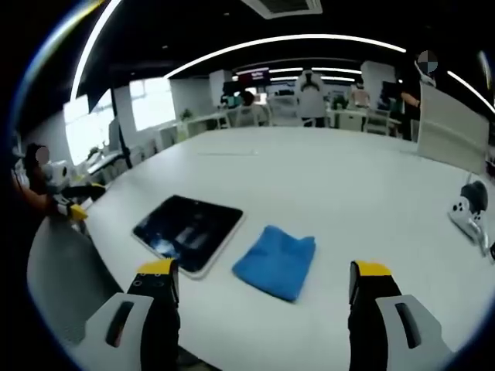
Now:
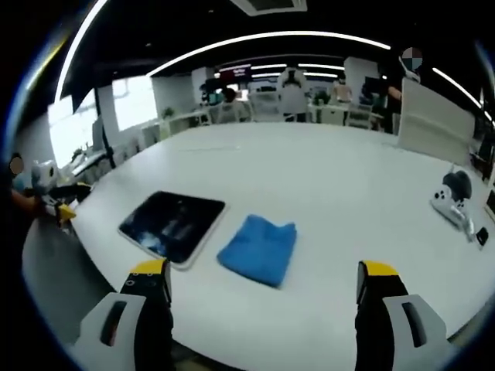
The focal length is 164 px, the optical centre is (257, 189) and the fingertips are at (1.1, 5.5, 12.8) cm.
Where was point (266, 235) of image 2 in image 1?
[284, 248]
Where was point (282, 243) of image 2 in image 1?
[300, 258]
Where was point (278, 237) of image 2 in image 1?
[296, 251]
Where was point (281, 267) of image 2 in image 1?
[298, 282]
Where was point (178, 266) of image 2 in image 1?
[191, 275]
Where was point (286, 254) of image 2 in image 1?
[303, 269]
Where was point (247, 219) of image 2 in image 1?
[264, 230]
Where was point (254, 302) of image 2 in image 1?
[268, 316]
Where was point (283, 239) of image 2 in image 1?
[301, 253]
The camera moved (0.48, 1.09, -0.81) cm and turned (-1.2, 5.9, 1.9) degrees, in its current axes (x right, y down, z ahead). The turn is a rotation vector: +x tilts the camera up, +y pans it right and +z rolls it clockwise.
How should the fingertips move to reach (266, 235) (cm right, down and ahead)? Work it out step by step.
Same point in image 1: (284, 248)
Lens distortion: small
Corrected for the turn = (284, 248) rotated by (1.2, -5.9, -1.9) degrees = (269, 243)
Disparity in y = 243 - 235 = 8 px, too small to triangulate
Depth by eye ≈ 23.4 cm
Right of the camera ≈ 1.4 cm
Down from the camera ≈ 6.7 cm
From the fingertips = (right, down, depth) - fingertips = (1.4, 6.7, 23.4) - (1.1, 5.5, 12.8) = (0.3, 1.2, 10.6) cm
Between the fingers? no
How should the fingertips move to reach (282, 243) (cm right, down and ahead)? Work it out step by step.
Same point in image 1: (300, 258)
Lens distortion: small
Corrected for the turn = (300, 258) rotated by (1.2, -5.9, -1.9) degrees = (284, 251)
Disparity in y = 251 - 243 = 8 px, too small to triangulate
Depth by eye ≈ 21.8 cm
Right of the camera ≈ 3.5 cm
Down from the camera ≈ 7.6 cm
From the fingertips = (right, down, depth) - fingertips = (3.5, 7.6, 21.8) - (1.1, 5.5, 12.8) = (2.4, 2.1, 9.0) cm
Between the fingers? no
